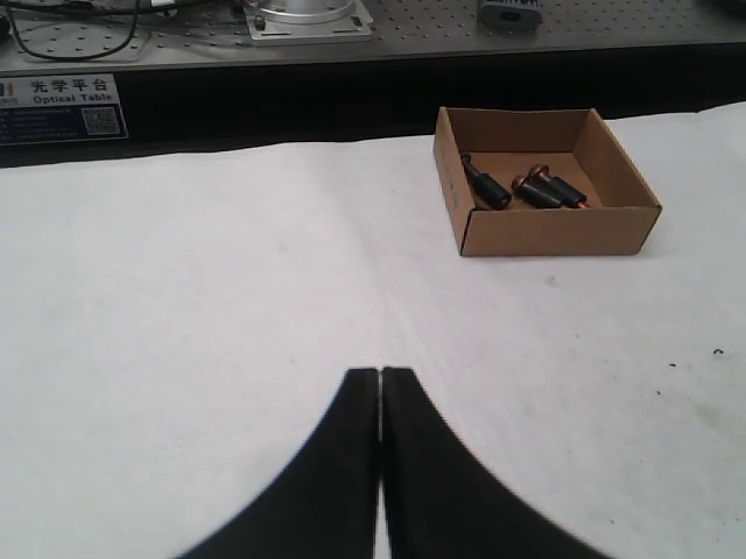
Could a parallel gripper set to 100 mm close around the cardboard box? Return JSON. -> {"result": false}
